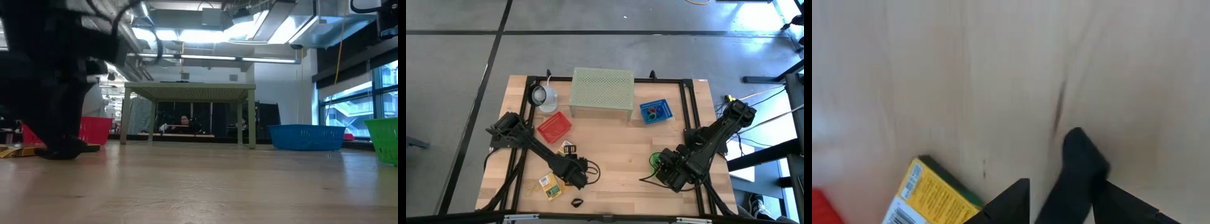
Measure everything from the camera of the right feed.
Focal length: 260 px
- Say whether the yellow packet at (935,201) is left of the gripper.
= Yes.
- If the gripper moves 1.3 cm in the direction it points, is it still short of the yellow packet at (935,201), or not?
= Yes.
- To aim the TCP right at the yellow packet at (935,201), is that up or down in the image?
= down
